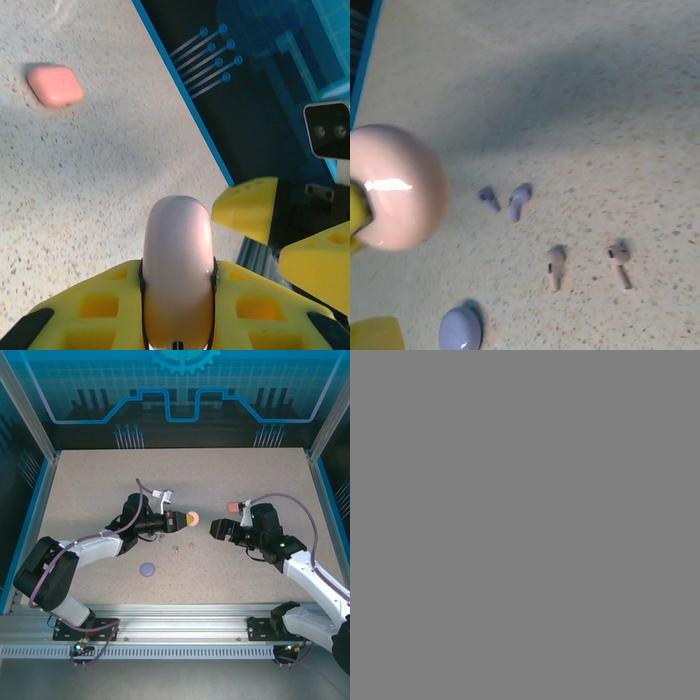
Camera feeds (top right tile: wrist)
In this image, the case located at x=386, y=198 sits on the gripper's left.
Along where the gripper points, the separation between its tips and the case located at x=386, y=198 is 5 cm.
